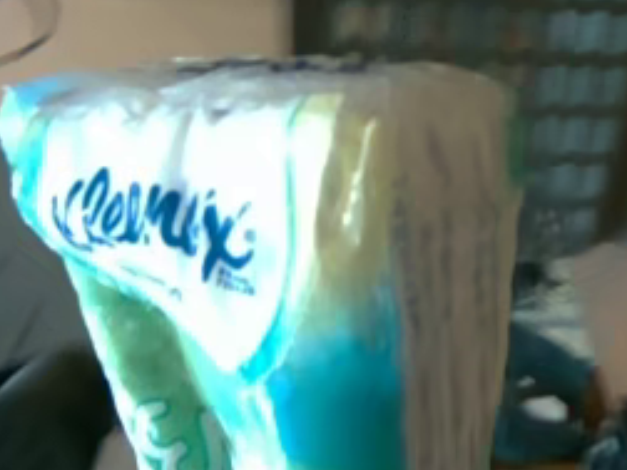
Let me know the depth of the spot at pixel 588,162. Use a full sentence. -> Looking through the camera, the spot at pixel 588,162 is about 576 mm away.
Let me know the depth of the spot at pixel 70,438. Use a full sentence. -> Looking through the camera, the spot at pixel 70,438 is about 419 mm away.
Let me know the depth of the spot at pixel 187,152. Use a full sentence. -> Looking through the camera, the spot at pixel 187,152 is about 68 mm away.
